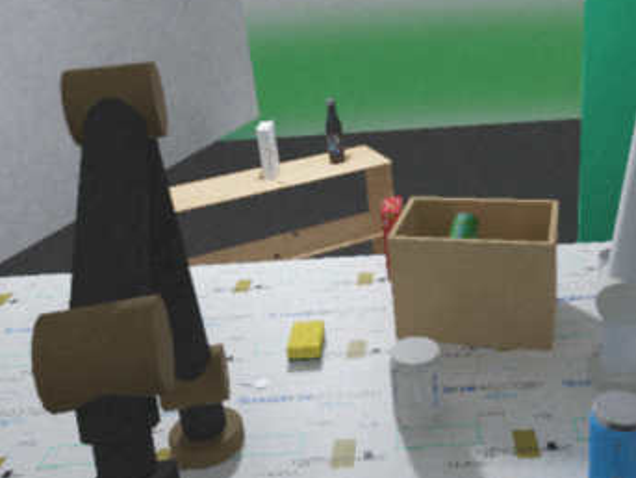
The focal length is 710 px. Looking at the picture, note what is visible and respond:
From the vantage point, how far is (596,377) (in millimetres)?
1153

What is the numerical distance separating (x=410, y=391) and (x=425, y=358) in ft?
0.190

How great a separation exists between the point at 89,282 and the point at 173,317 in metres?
0.356

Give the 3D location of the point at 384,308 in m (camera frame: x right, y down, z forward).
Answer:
(0.141, 0.147, 1.501)

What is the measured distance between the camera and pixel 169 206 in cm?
93.1

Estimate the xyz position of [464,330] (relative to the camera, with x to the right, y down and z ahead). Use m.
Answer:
(0.276, 0.174, 1.325)

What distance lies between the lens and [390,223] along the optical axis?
1.549 meters

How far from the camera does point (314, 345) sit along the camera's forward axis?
4.442ft

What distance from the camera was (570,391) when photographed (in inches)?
46.12

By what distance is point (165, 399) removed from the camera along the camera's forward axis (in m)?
1.094

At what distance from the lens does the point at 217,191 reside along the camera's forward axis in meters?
2.435

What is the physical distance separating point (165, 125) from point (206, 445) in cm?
52.2

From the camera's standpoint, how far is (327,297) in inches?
62.06

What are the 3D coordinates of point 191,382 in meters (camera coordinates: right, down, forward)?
(-0.183, 0.211, 1.092)

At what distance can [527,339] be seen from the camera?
128.8cm
